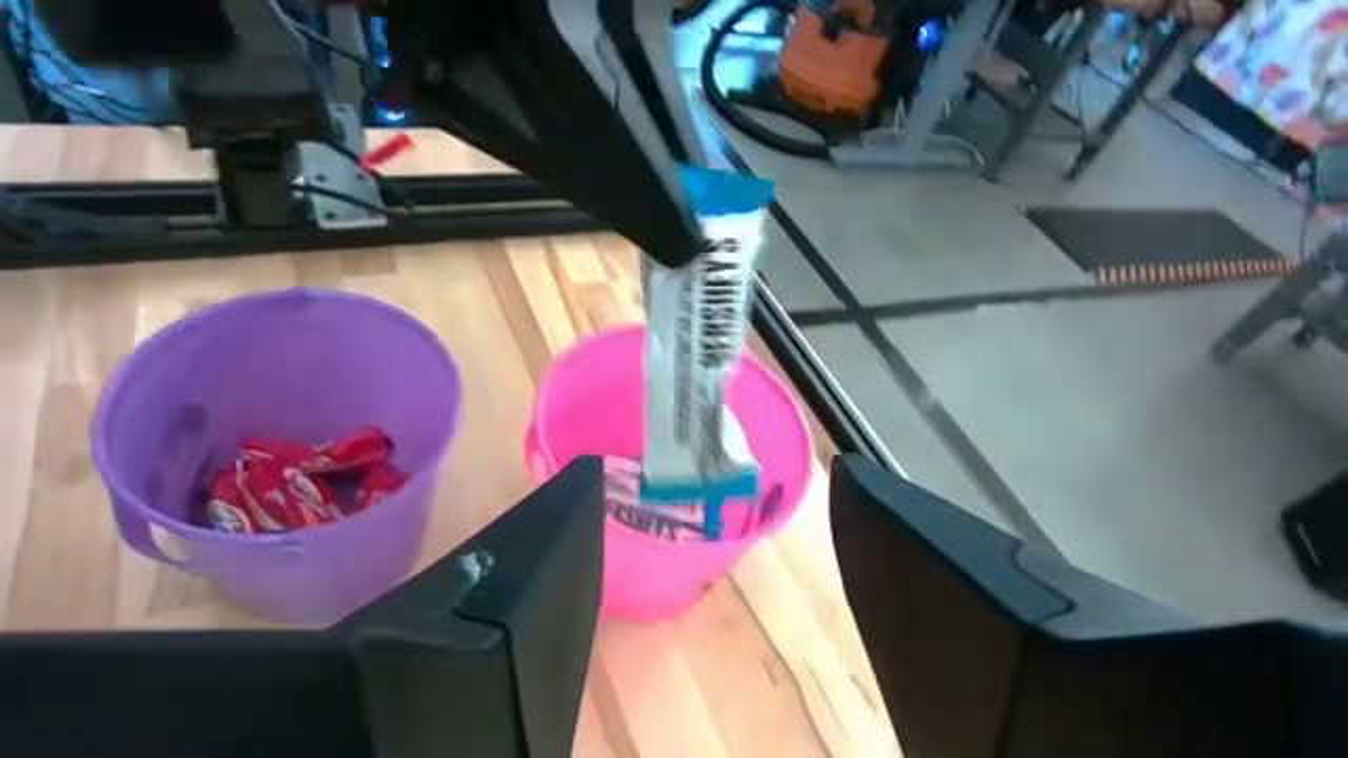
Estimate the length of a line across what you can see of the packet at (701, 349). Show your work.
Real size ≈ 8.3 cm
Edges: (694, 499), (710, 169)
Apparent size = √((710 - 694)² + (499 - 169)²) = 330 px
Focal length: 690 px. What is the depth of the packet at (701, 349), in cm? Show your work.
Depth = focal length × real size / apparent size = 690 × 8.3 / 330 = 17.4 cm
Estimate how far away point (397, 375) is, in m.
0.37
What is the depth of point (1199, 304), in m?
2.80
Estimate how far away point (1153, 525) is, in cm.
183.7
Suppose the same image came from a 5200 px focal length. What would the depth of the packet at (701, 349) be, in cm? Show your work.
Depth = focal length × real size / apparent size = 5200 × 8.3 / 330 = 130.8 cm
